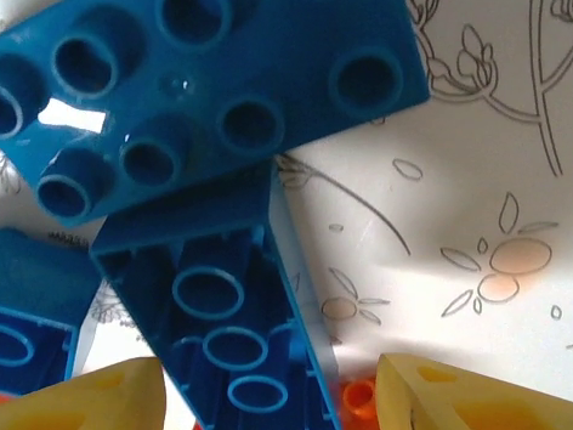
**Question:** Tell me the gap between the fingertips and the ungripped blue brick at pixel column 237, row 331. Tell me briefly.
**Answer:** That's about 13mm.

